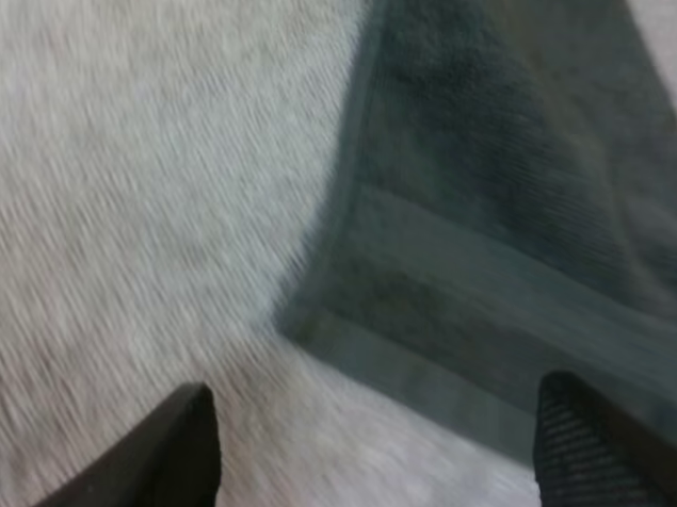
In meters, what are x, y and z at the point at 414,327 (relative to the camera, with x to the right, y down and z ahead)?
(0.026, 0.025, 0.221)

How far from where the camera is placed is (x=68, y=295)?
191mm

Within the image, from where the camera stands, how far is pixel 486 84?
0.251m

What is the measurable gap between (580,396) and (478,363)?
0.135 metres

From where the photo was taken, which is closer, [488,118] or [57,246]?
[57,246]

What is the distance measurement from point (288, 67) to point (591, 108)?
128 mm

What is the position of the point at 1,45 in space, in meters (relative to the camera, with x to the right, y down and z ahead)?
(-0.101, -0.063, 0.200)

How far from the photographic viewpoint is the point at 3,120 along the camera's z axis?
0.642ft

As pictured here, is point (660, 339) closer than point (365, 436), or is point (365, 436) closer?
point (365, 436)

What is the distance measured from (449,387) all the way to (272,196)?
88mm

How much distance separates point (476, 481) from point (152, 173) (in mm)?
147

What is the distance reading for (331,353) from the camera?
21.1 cm

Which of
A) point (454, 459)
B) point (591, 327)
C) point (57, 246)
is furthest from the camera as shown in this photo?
point (591, 327)

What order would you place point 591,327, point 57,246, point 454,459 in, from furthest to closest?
1. point 591,327
2. point 454,459
3. point 57,246

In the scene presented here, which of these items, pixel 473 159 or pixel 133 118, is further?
pixel 473 159

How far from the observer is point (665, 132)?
11.03 inches

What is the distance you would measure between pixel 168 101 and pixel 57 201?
0.048 meters

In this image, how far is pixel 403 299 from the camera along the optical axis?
22.2cm

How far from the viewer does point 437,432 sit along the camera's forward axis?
21.8cm

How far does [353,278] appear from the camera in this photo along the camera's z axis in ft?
0.715

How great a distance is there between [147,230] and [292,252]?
46mm

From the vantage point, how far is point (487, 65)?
253 millimetres

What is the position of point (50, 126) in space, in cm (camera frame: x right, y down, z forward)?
(-8.7, -3.8, 20.0)
